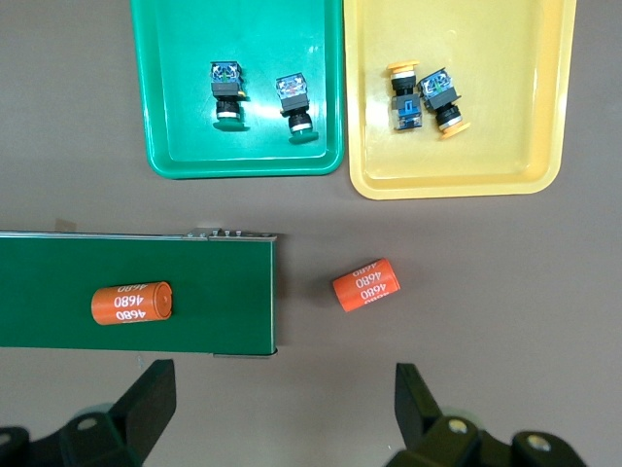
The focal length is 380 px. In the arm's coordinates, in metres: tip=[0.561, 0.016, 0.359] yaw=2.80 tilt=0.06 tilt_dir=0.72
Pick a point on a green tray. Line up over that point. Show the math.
Green tray: pixel (277, 38)
Going straight down, the gripper lands at: (311, 233)
Offset right in the picture ≈ -0.038 m
Offset up in the picture ≈ 0.251 m
Picture right, in the arm's axes = (cos(yaw), sin(yaw)) = (cos(2.80), sin(2.80)) = (-0.942, 0.335)
Picture up, in the arm's axes = (-sin(yaw), cos(yaw)) = (-0.335, -0.942)
Move = offset right · picture right + offset up · picture up = -0.038 · (-0.942, 0.335) + 0.251 · (-0.335, -0.942) = (-0.048, -0.249) m
Target = tip + move = (0.561, 0.016) + (-0.048, -0.249) = (0.513, -0.233) m
Length of the move = √((-0.048)² + (-0.249)²) = 0.254 m
Lined up before the move (within 0.02 m)? 0.254 ≥ 0.02, so no
